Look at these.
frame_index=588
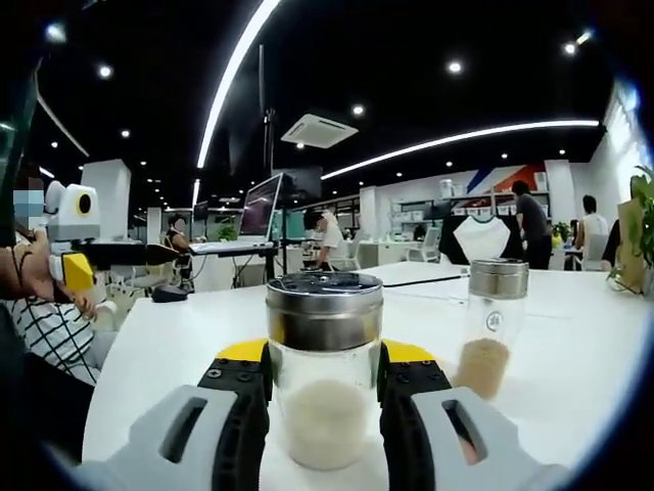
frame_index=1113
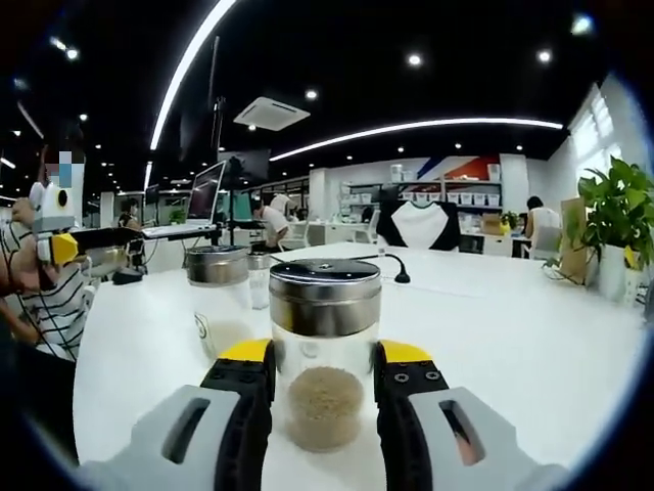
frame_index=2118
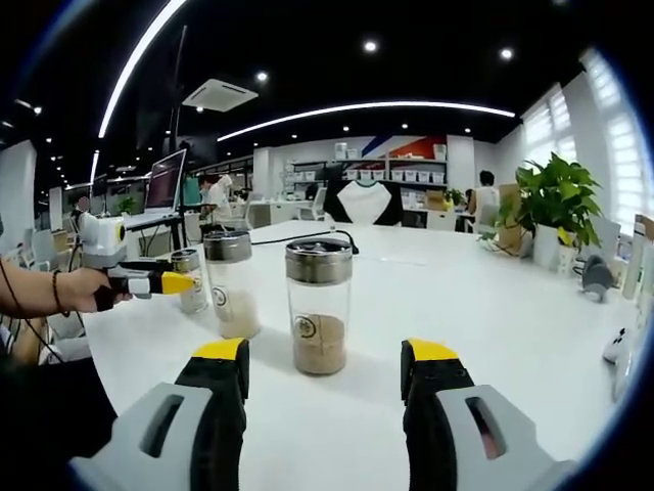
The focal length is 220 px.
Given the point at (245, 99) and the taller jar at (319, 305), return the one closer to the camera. the taller jar at (319, 305)
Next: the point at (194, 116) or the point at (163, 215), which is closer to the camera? the point at (163, 215)
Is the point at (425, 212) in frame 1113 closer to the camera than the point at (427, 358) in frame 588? no
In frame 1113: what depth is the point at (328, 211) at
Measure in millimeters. 6037 mm
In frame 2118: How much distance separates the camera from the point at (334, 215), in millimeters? 1248 mm
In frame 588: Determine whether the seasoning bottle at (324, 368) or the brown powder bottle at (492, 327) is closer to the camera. the seasoning bottle
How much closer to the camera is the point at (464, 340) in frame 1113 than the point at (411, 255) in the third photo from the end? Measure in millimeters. 3012 mm
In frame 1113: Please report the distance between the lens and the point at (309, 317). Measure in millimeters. 80 mm
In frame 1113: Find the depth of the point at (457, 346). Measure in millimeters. 201 mm
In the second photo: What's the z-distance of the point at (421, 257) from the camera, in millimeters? 785 mm
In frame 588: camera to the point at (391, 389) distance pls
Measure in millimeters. 61 mm
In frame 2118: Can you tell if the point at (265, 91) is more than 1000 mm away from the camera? yes
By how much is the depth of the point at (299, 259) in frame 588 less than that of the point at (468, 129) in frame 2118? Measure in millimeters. 1238 mm
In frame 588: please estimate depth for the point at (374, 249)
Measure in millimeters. 3552 mm
